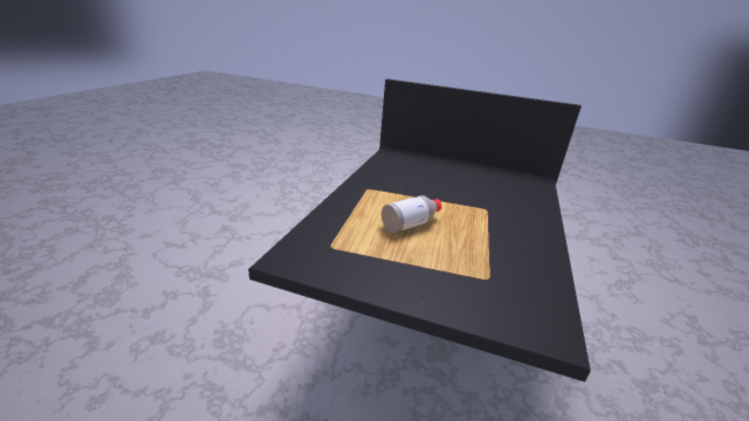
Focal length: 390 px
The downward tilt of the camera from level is 28 degrees.
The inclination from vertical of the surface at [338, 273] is 90 degrees.
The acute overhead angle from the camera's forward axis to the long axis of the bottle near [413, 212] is 53 degrees.
